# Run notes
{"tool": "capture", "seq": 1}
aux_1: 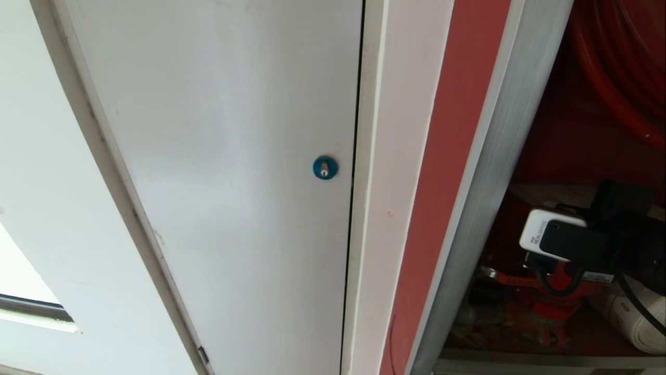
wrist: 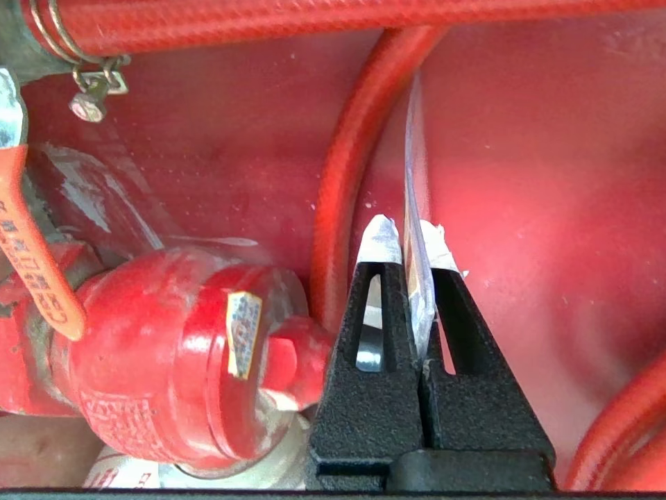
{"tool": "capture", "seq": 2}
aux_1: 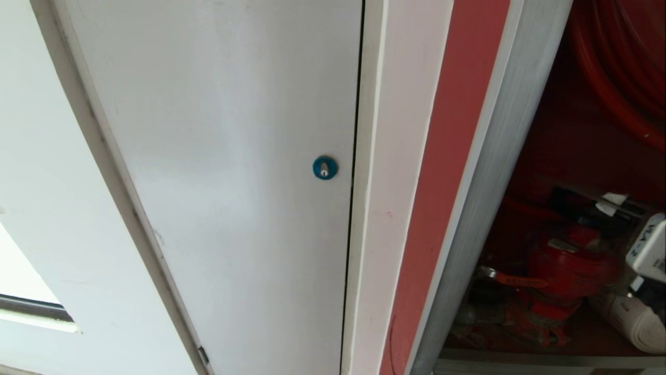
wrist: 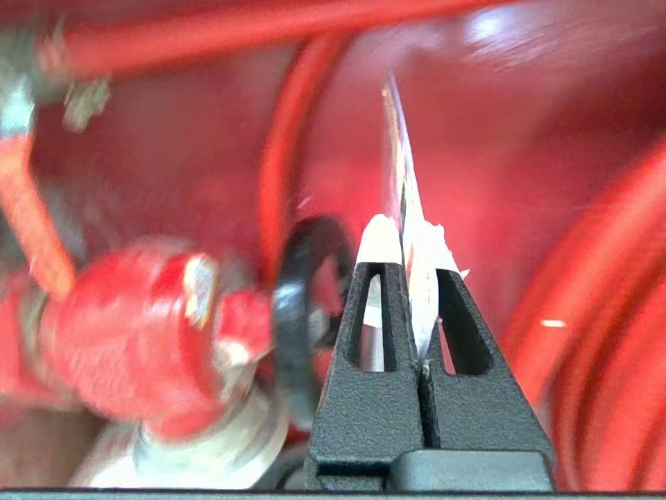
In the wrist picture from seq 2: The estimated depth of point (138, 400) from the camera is 9.5 inches.
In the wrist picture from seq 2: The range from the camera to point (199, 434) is 10.8 inches.
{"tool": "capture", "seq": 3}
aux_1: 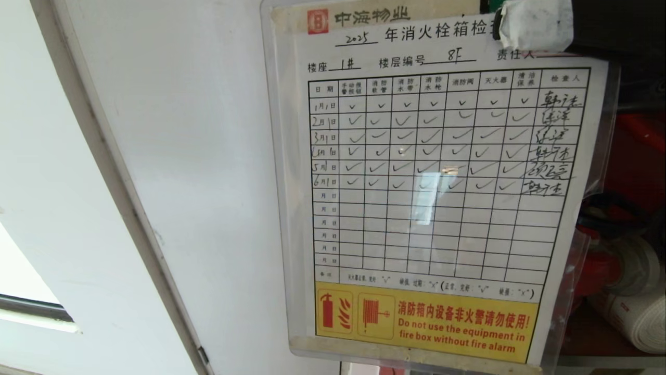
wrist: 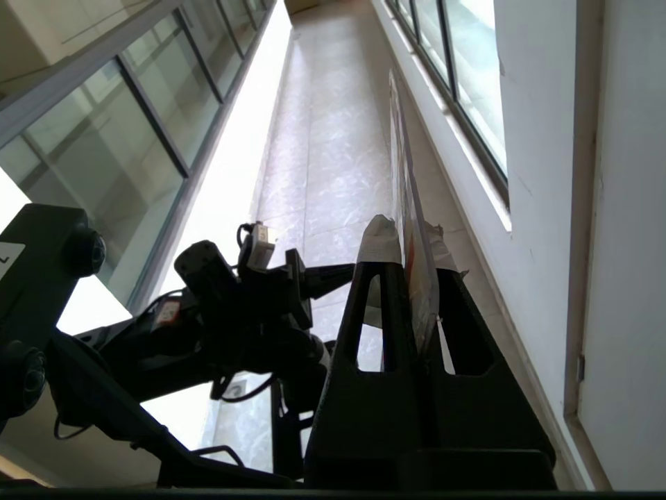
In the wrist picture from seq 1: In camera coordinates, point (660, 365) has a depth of 7.5 inches.
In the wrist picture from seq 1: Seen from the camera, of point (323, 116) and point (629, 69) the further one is point (323, 116).
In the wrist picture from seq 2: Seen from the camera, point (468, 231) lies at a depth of 11.5 inches.
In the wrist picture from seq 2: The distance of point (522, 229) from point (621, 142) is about 2.9 inches.
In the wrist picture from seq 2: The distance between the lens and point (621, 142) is 9.6 inches.
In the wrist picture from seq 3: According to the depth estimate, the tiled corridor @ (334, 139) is 148.9 inches from the camera.
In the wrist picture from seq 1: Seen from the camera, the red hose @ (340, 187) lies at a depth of 8.8 inches.
